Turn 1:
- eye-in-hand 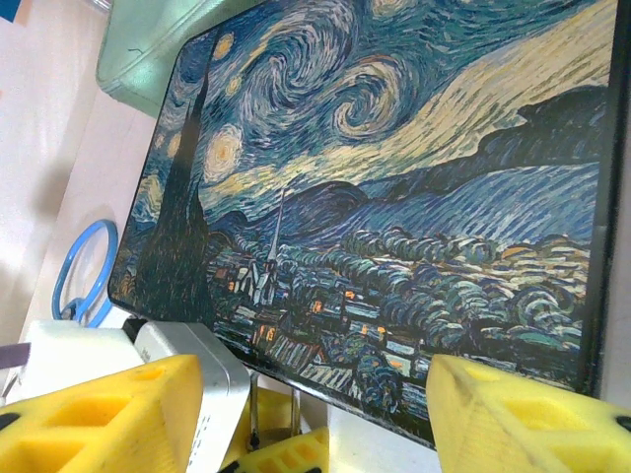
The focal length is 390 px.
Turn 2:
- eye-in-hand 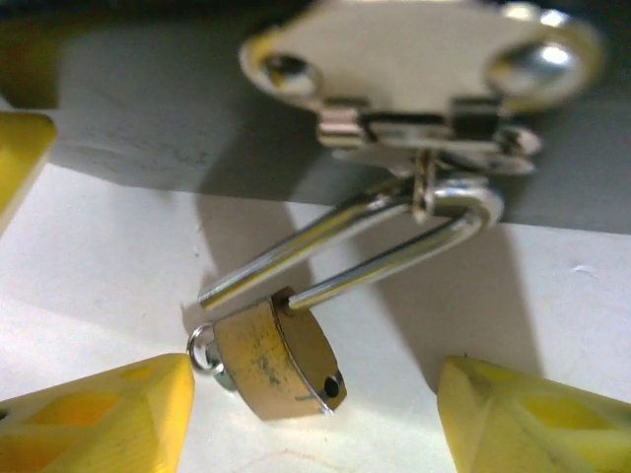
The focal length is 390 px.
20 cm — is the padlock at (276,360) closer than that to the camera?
yep
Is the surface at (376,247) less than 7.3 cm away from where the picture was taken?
nope
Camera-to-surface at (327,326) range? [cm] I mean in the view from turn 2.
The depth is 10.5 cm.
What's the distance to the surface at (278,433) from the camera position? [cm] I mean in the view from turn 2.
Around 10.6 cm.
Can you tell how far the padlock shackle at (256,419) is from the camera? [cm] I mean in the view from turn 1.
The camera is 20.4 cm from the padlock shackle at (256,419).
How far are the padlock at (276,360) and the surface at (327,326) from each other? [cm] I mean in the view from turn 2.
Just about 2.2 cm.
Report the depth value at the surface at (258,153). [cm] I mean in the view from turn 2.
That's 7.6 cm.
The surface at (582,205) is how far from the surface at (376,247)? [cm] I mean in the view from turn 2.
~4.7 cm
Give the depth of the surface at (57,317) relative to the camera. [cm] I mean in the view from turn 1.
Somewhere near 47.6 cm.
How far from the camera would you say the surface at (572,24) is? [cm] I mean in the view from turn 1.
About 10.5 cm from the camera.
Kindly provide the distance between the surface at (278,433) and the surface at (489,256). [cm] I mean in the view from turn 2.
roughly 7.3 cm
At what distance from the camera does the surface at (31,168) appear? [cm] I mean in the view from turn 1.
Estimated at 63.9 cm.
